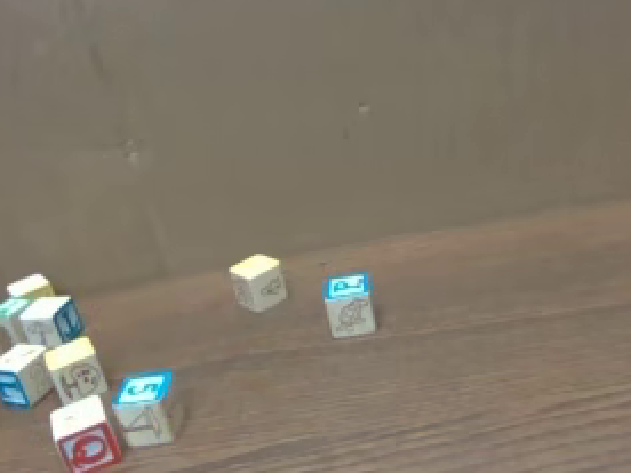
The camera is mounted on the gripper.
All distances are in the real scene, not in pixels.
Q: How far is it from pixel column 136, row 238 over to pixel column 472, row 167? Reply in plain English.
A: About 28.7 cm.
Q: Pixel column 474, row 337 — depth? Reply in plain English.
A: Around 45.7 cm.
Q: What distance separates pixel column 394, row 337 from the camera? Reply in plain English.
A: Depth: 47.7 cm.
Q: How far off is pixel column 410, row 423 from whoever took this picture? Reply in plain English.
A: Close to 39.5 cm.
